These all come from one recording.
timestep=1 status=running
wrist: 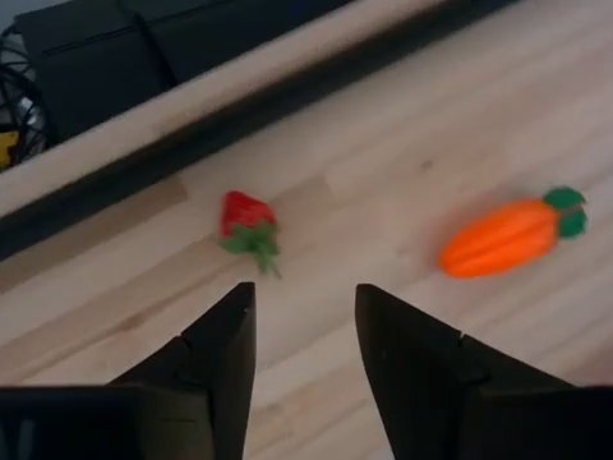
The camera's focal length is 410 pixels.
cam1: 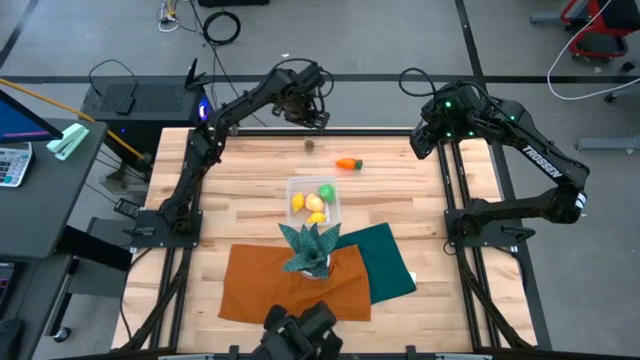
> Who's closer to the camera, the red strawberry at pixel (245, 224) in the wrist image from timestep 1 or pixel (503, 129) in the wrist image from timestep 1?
The red strawberry at pixel (245, 224) in the wrist image from timestep 1.
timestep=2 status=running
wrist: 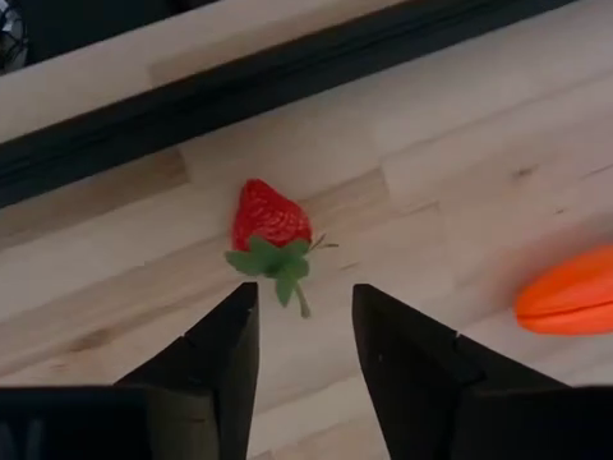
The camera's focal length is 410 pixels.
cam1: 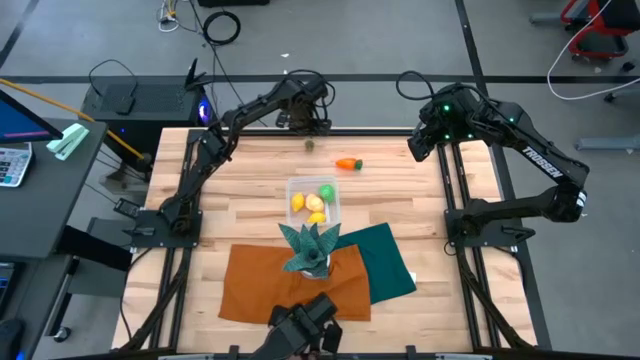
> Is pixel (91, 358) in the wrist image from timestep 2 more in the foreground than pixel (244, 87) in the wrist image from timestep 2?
Nope.
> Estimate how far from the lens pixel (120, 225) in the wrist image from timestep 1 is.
Roughly 23 centimeters.
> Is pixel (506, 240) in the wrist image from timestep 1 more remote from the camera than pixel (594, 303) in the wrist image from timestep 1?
Nope.
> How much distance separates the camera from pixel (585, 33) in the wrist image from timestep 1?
Roughly 29 centimeters.
